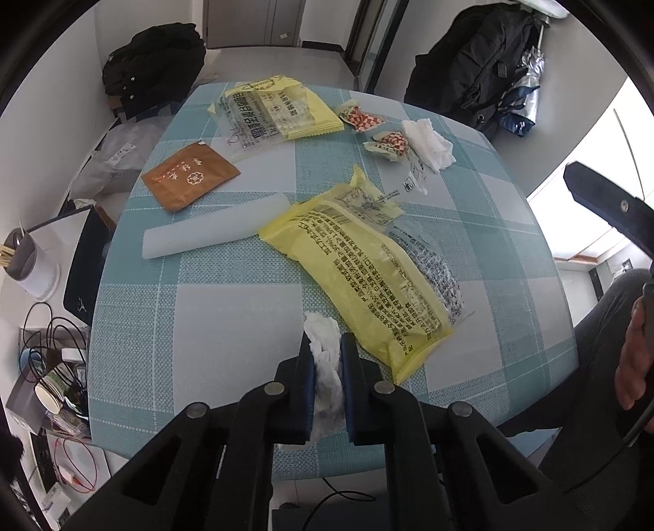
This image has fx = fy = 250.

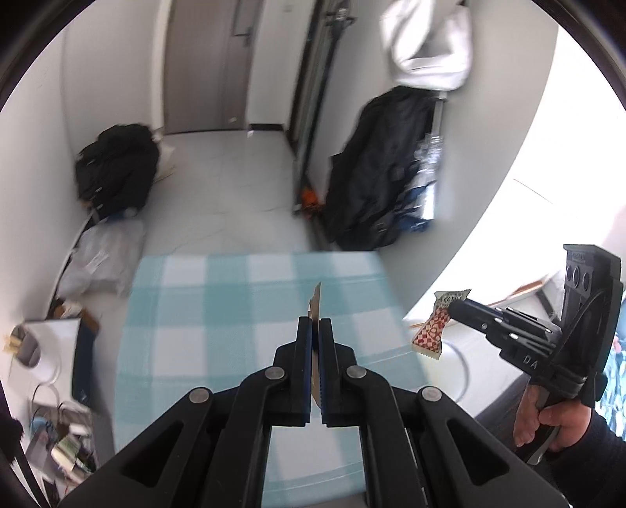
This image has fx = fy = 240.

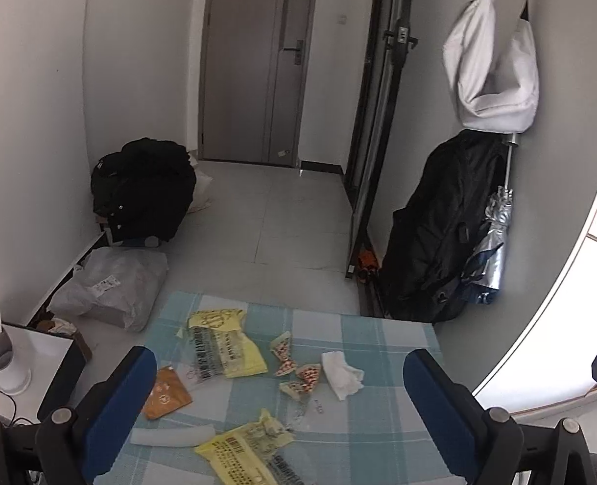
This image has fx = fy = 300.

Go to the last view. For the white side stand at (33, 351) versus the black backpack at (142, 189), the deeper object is the black backpack.
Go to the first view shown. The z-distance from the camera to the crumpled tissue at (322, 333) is 11.2 cm.
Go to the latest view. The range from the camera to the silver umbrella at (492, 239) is 46.5 cm.
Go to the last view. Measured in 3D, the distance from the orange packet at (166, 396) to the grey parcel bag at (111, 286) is 70.0 cm.
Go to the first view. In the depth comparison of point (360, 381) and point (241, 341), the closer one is point (360, 381).
